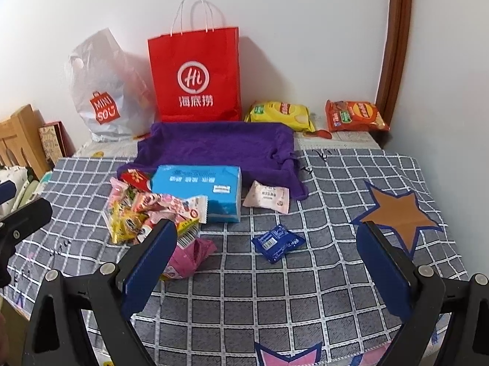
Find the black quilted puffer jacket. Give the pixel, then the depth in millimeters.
not visible
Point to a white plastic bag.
(107,92)
